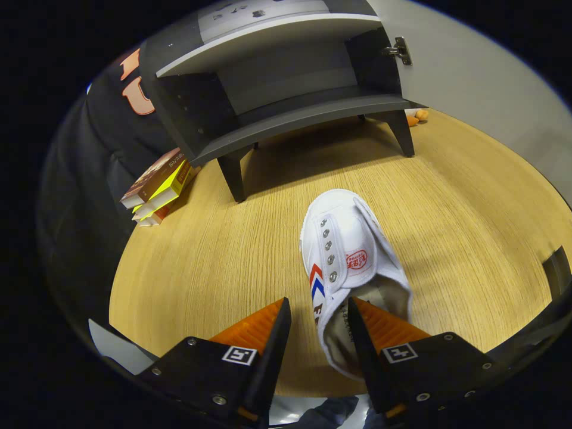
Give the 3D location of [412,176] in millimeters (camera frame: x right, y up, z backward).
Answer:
(183, 69, -241)

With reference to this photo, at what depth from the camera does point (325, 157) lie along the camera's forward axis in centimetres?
34.9

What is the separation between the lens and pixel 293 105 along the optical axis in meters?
0.299

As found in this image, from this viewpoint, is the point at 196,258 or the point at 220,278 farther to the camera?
the point at 196,258

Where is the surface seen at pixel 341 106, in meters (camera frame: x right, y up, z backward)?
(0.065, 0.164, -0.213)

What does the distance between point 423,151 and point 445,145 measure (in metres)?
0.069

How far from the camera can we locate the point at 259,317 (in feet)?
0.375

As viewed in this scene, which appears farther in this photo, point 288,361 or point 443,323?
point 288,361

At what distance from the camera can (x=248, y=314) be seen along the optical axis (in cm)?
18.1

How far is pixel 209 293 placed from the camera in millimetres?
219

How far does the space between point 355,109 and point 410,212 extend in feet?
0.536

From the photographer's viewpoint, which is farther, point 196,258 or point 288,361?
point 196,258

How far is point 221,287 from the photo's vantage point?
0.721 feet

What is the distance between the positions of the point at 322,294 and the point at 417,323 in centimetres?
9.5

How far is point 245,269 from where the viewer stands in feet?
0.744

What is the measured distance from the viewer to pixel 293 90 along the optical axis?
1.282 feet

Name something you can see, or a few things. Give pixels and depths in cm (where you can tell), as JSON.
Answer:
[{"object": "open cabinet", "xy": [277, 78], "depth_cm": 36.3}, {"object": "white shoe", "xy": [350, 251]}]

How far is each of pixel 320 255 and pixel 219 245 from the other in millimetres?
179
